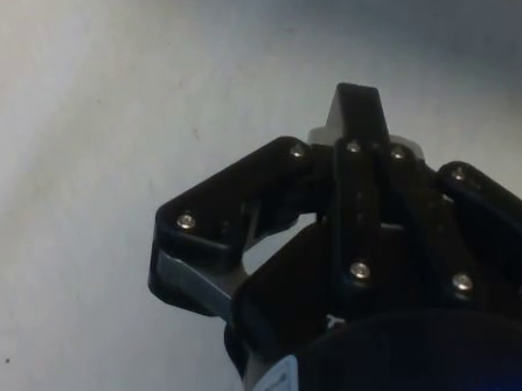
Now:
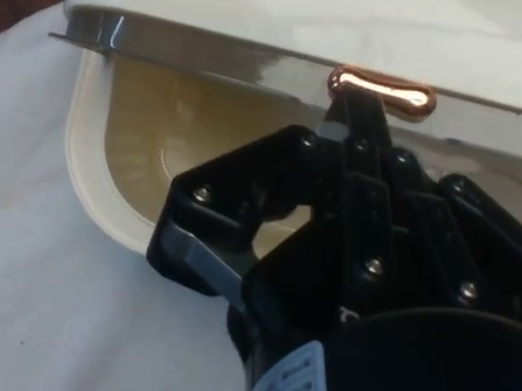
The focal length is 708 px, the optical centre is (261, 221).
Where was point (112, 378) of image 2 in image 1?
[90, 141]
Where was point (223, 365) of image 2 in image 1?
[257, 131]
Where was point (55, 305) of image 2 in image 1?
[7, 23]
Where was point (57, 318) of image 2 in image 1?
[10, 43]
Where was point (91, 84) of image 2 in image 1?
out of view
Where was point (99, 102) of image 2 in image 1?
out of view
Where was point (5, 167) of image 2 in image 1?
out of view
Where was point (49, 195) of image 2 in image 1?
out of view
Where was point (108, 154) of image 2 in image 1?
out of view
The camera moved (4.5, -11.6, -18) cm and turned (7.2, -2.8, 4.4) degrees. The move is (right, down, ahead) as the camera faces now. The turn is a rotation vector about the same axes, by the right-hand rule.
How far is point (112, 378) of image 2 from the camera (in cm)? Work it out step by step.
In image 1: (90, 141)
Lens distortion: small
Corrected for the turn = (90, 141) rotated by (-7.2, 2.8, -4.4) degrees = (125, 242)
Shift in y = 242 - 378 = -136 px
Pixels from centre = 242 - 221 = 21 px
Depth = (focal length * move down - pixels from centre * move ahead) / shift = (708 * (-11.6) - 21 * (-18)) / (-136) = (-8212.8 - (-378)) / (-136) = -7834.8 / (-136) = 57.6 cm
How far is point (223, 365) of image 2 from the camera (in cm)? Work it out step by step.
In image 1: (257, 131)
Lens distortion: small
Corrected for the turn = (257, 131) rotated by (-7.2, 2.8, -4.4) degrees = (288, 220)
Shift in y = 220 - 365 = -145 px
Pixels from centre = 220 - 221 = -1 px
Depth = (focal length * move down - pixels from centre * move ahead) / shift = (708 * (-11.6) - (-1) * (-18)) / (-145) = (-8212.8 - 18) / (-145) = -8230.8 / (-145) = 56.8 cm
